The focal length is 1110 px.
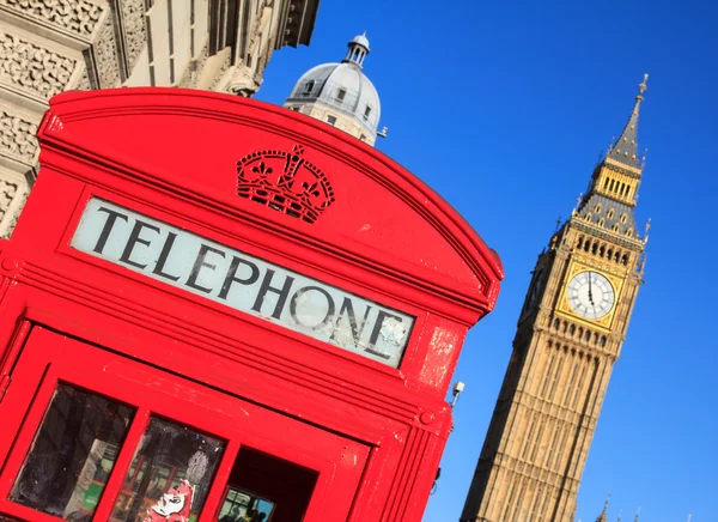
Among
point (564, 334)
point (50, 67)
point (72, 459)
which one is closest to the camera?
point (72, 459)

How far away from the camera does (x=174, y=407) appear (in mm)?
2426

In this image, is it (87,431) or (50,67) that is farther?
(50,67)

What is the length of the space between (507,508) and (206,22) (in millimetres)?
43367

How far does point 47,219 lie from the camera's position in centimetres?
253

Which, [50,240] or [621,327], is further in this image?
[621,327]

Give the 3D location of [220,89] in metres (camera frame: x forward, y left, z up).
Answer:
(9.01, 1.12, 1.39)

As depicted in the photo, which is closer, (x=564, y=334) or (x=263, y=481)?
(x=263, y=481)

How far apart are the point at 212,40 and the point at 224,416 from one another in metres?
5.34

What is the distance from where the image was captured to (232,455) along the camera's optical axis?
7.99 ft

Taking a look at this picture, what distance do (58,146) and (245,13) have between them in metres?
5.07

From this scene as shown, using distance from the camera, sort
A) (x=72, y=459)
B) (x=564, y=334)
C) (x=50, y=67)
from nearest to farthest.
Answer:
(x=72, y=459)
(x=50, y=67)
(x=564, y=334)

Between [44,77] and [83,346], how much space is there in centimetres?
133

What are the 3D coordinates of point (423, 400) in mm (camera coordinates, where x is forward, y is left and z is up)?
(2549, -146, -319)

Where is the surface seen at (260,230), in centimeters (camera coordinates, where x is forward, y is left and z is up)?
(257, 23, 7)

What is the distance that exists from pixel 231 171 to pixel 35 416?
0.72m

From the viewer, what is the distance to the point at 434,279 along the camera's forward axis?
8.63 feet

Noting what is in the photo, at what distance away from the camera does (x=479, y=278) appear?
106 inches

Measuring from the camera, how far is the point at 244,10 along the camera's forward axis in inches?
288

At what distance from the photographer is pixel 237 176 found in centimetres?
264

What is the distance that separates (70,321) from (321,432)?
23.9 inches

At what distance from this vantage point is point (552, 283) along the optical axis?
50.7m

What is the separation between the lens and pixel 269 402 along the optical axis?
2.46m
